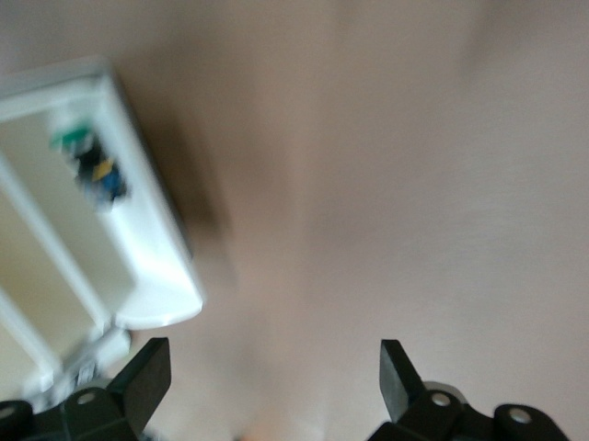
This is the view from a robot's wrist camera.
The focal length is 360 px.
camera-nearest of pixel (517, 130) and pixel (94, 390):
pixel (94, 390)
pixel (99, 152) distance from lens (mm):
347
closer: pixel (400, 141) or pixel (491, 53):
pixel (491, 53)
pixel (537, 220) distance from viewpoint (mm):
269
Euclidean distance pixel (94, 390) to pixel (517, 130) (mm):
279
